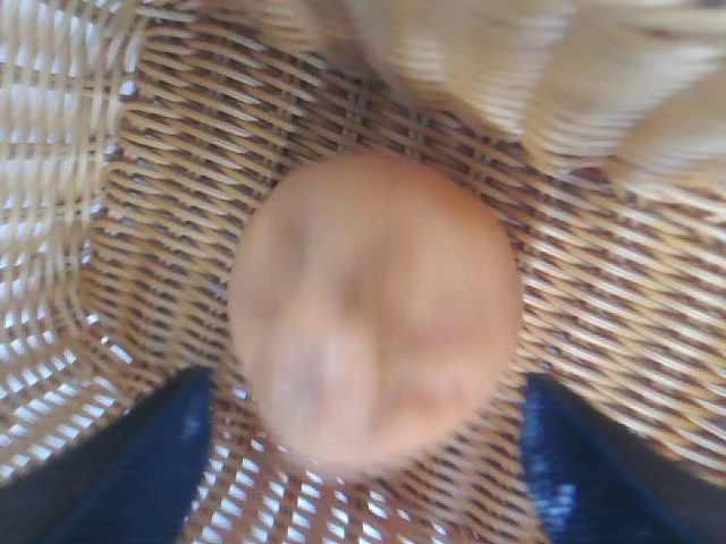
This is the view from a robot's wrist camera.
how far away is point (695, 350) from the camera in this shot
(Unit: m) Approximately 0.168 m.
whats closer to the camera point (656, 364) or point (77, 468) Point (77, 468).
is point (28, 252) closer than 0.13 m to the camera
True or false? False.
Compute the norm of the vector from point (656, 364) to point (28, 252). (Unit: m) Approximately 0.199 m.
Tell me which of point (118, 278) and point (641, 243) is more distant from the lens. Point (118, 278).
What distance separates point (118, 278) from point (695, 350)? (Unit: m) Approximately 0.185 m.
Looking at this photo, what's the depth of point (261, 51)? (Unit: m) Approximately 0.180 m.
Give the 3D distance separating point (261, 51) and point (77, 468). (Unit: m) Approximately 0.137 m.
